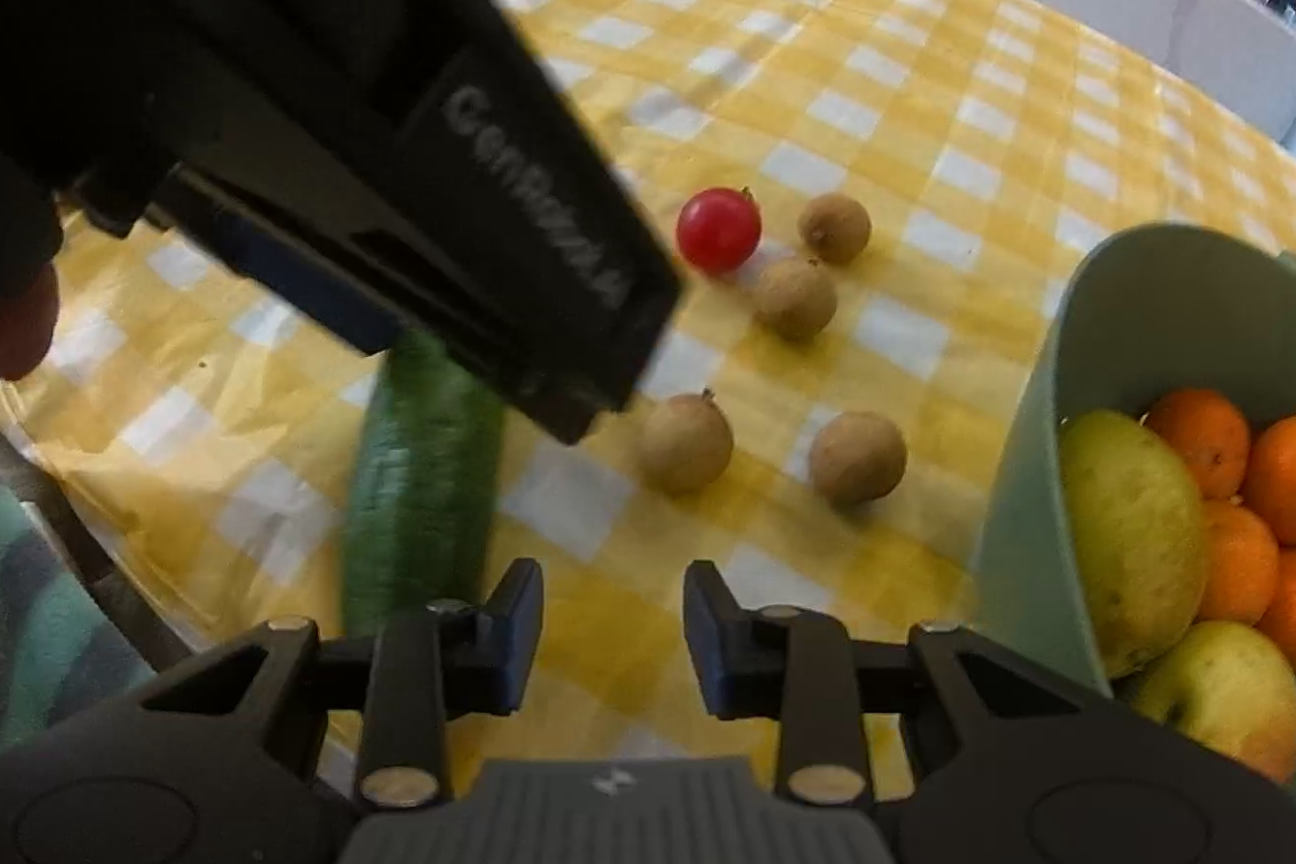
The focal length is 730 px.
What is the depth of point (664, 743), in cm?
16.6
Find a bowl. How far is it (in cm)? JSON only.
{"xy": [1161, 309], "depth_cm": 17.3}
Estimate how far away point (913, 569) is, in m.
0.190
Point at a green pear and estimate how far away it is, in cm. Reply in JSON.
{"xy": [1135, 502], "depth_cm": 13.4}
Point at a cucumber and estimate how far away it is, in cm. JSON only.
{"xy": [423, 485], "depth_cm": 16.2}
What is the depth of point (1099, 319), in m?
0.165
